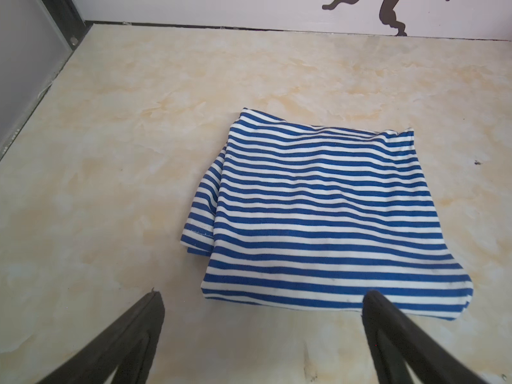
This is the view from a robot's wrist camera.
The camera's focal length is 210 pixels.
* **the striped cloth at pixel <313, 223> forward separation from the jaw tips along the approach axis:** 0.093 m
* **the striped cloth at pixel <313, 223> sideways correction:** right: 0.048 m
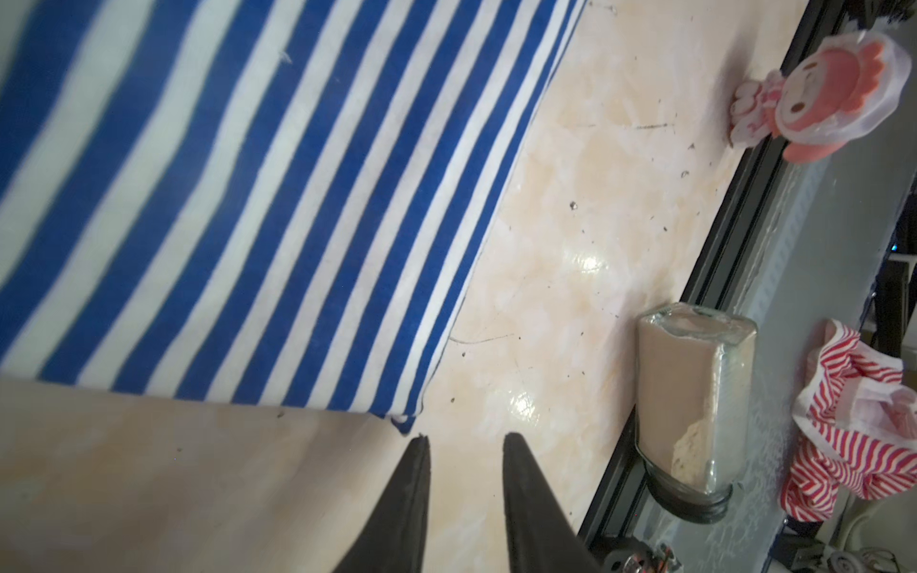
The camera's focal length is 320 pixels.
* **the plush doll at pixel <838, 94> forward separation from the jaw tips along the approach axis:** 0.109 m
* **the plush doll at pixel <838, 94> sideways correction:** right: 0.179 m
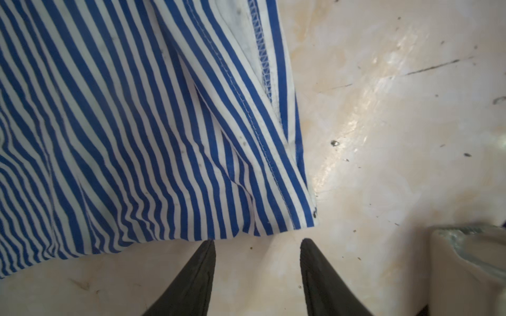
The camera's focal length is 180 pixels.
* **the striped cloth at pixel <151, 142> forward separation from the jaw tips along the approach axis:** 0.048 m
* **the striped cloth at pixel <151, 142> sideways correction:** left: 0.069 m
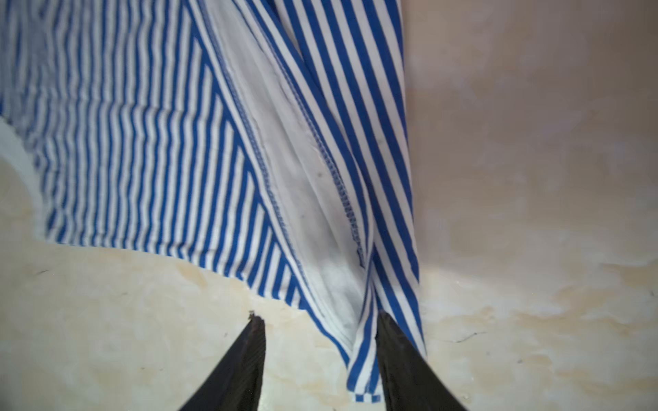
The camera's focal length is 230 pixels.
* **the striped cloth at pixel <209, 124> forward separation from the jaw tips along the approach axis:** 0.087 m
* **the striped cloth at pixel <209, 124> sideways correction:** left: 0.073 m
